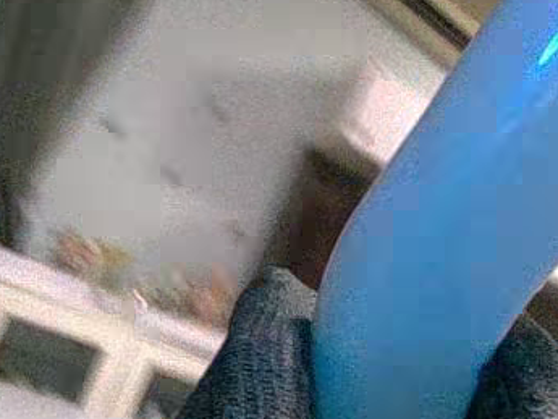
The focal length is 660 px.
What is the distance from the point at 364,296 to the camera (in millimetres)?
73

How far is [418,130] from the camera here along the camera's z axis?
0.076m

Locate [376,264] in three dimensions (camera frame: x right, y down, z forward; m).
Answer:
(0.011, 0.006, 0.072)

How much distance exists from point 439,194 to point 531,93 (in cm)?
1.4

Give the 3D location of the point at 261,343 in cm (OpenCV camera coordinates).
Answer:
(-0.2, 1.5, 7.2)

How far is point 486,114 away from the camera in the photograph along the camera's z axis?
0.224 feet

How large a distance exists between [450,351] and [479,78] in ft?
0.097

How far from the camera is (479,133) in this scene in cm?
6.8

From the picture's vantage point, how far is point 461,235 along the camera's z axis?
68 millimetres

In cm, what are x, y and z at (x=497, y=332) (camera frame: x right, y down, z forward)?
(2.4, 1.4, 7.0)

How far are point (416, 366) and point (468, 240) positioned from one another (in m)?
0.015

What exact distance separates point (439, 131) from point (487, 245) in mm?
13

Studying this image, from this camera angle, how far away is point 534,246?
0.068m

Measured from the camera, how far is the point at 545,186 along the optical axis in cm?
6.7

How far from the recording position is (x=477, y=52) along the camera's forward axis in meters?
0.073

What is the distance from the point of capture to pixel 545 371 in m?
0.066
